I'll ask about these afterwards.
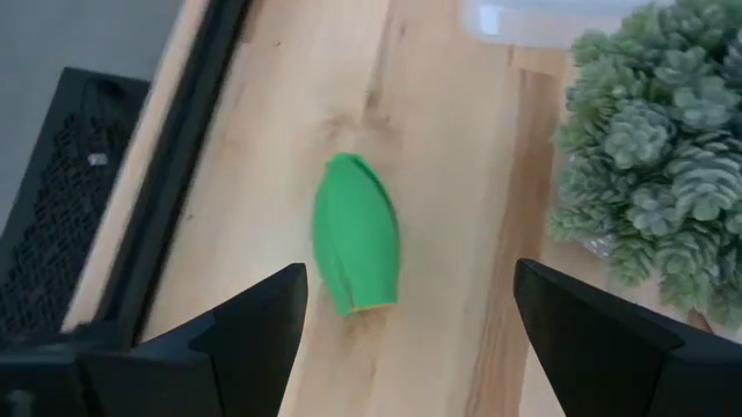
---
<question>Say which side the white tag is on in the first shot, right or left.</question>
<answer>Right</answer>
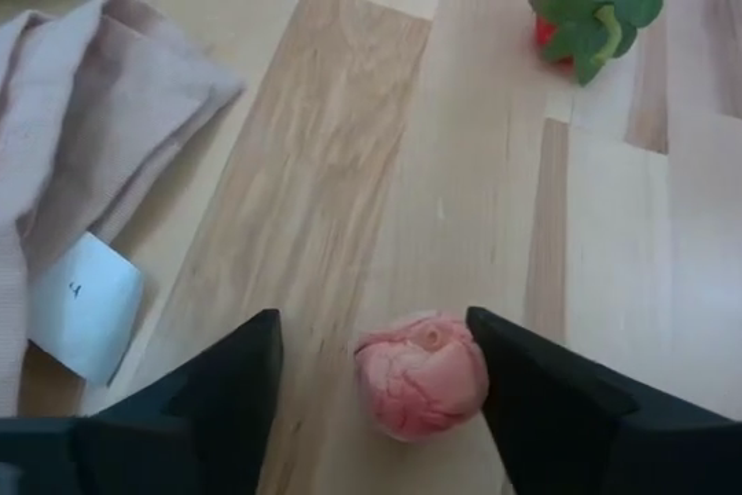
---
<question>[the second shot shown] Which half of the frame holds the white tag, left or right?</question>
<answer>Left</answer>
